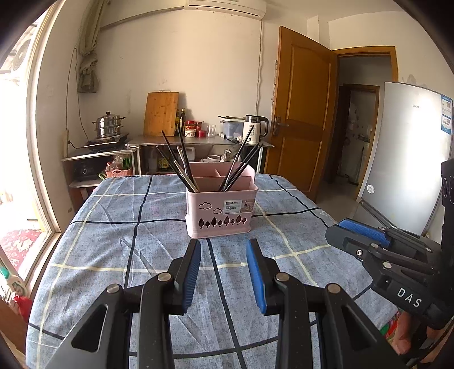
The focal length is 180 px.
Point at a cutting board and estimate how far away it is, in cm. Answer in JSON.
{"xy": [161, 104], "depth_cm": 139.6}
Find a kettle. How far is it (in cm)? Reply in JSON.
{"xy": [252, 121], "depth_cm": 130.2}
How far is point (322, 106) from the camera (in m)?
1.430
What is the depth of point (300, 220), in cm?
46.1
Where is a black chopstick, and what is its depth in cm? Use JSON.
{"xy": [226, 178], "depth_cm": 35.4}
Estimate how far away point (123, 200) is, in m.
0.472
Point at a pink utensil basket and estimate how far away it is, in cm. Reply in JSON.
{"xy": [215, 213], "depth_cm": 36.0}
